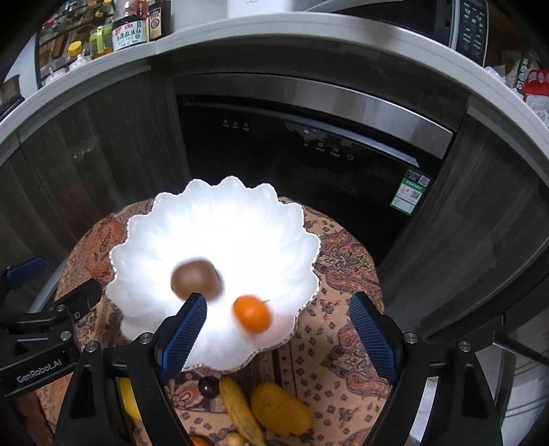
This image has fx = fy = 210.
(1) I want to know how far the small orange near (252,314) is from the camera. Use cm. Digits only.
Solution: 23.5
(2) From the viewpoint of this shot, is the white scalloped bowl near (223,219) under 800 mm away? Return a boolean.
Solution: true
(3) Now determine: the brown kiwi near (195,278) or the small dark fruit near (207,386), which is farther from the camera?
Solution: brown kiwi
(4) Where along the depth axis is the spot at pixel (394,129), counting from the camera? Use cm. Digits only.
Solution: 25.5
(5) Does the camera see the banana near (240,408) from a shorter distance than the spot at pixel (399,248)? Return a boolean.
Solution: true
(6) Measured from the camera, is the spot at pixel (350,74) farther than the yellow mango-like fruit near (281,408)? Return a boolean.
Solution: true
